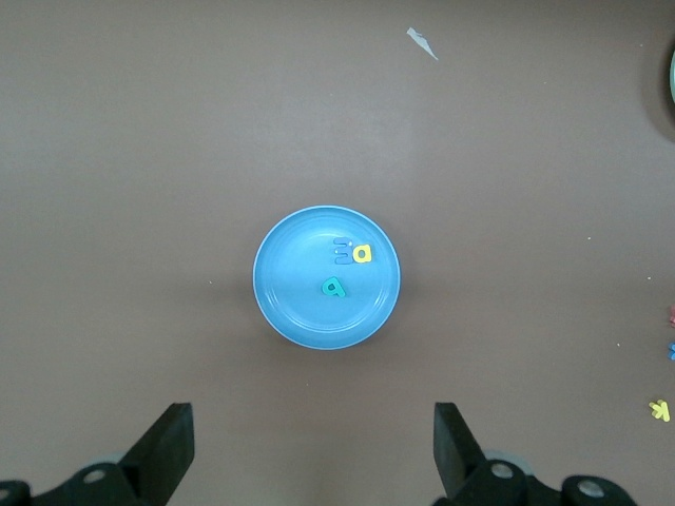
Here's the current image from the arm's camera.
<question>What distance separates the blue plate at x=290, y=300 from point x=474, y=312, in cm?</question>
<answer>26.3 cm</answer>
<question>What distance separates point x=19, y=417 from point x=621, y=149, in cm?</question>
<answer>93.9 cm</answer>
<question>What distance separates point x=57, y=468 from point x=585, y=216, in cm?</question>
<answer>85.3 cm</answer>
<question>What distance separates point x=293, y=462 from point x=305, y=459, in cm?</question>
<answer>1.8 cm</answer>
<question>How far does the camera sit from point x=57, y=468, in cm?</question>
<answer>60.2 cm</answer>
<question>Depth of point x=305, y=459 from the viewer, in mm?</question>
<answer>613 mm</answer>
